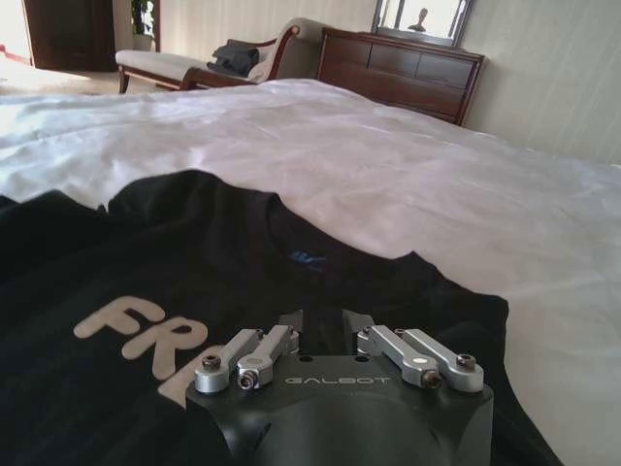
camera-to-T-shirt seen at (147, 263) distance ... 0.30 meters
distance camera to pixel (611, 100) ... 2.58 meters
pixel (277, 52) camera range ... 2.76 meters
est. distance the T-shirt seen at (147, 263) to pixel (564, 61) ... 3.27 meters
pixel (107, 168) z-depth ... 0.44 meters
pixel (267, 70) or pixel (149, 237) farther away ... pixel (267, 70)
